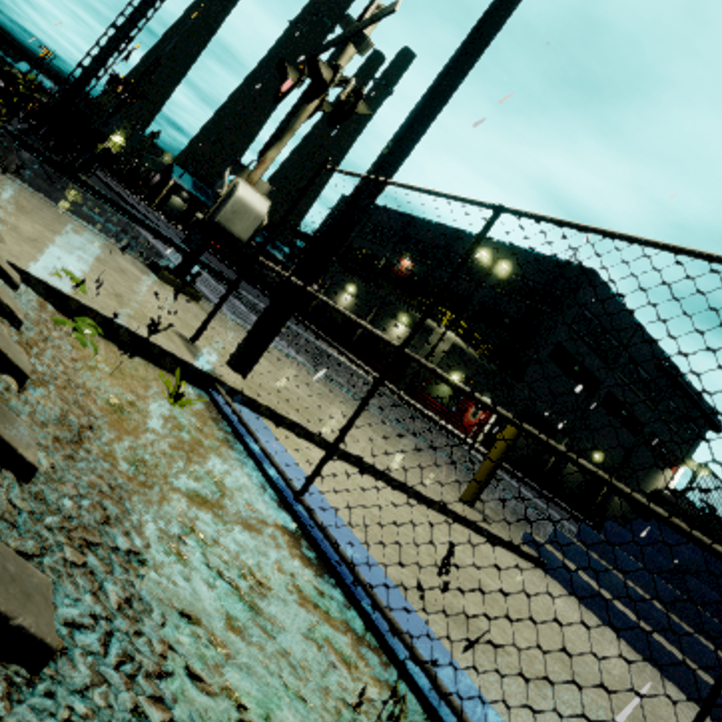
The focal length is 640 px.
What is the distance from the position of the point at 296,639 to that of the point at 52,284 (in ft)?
9.91

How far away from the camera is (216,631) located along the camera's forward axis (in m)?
2.14

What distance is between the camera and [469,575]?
16.4ft

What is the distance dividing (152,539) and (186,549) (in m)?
0.15

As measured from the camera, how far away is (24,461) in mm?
2018

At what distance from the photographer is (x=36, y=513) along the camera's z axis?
6.42ft

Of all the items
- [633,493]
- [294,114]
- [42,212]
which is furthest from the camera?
[294,114]

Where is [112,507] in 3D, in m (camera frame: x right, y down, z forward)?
(-0.85, 0.48, 2.37)

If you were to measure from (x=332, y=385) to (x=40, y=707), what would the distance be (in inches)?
389

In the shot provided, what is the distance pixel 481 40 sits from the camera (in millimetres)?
5751

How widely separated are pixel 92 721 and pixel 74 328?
9.37ft

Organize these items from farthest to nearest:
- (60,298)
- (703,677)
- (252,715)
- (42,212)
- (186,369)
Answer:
(42,212) > (703,677) > (186,369) > (60,298) > (252,715)

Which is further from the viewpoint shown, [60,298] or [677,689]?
[677,689]

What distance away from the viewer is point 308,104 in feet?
28.0

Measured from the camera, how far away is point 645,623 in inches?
289

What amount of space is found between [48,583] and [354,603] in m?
1.72

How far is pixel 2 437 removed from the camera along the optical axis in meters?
1.97

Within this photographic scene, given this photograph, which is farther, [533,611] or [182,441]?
[533,611]

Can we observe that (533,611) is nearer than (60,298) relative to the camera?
No

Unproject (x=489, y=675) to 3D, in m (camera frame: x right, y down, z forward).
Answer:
(0.64, 1.48, 3.24)

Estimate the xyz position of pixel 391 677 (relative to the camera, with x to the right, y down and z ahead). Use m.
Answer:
(0.13, 1.20, 2.65)

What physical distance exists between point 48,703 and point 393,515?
3954 mm

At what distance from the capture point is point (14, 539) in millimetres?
1740
